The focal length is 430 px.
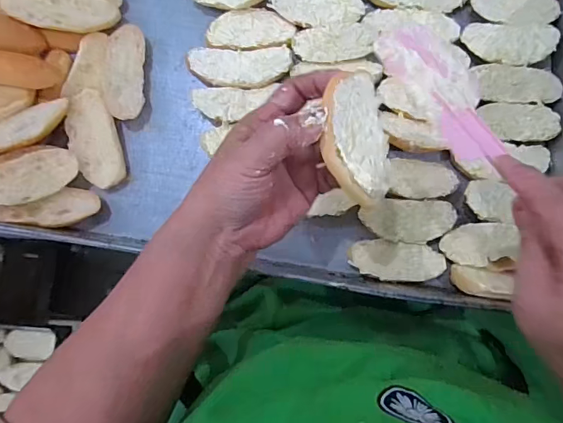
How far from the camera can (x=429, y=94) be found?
0.246 metres

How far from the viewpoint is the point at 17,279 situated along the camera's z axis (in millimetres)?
783

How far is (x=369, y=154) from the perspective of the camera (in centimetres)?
25.4

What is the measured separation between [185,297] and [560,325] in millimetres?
213

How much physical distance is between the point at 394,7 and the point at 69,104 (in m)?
0.333

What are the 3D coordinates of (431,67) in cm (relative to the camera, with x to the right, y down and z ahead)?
(9.4, -9.0, 25.0)

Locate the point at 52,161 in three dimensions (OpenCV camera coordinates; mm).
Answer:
(-209, -49, 405)

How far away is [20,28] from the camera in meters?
0.414

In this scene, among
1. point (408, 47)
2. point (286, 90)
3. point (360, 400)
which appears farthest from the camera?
point (286, 90)

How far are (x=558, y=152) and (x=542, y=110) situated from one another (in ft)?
0.139

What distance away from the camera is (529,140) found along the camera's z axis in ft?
1.270

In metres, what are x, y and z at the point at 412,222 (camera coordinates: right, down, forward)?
(0.122, 0.008, 0.389)

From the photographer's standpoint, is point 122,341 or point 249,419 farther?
point 122,341

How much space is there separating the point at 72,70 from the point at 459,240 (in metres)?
0.407

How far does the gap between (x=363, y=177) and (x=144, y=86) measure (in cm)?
27.7

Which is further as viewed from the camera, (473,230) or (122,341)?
(473,230)

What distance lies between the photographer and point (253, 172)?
0.248 m

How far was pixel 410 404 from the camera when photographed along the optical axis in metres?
0.220

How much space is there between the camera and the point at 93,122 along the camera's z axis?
0.412 metres

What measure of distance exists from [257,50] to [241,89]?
0.044 metres

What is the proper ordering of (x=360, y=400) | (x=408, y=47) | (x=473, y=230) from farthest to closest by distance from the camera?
1. (x=473, y=230)
2. (x=408, y=47)
3. (x=360, y=400)

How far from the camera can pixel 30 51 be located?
1.388 ft

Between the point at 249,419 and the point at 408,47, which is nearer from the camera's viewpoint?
the point at 249,419
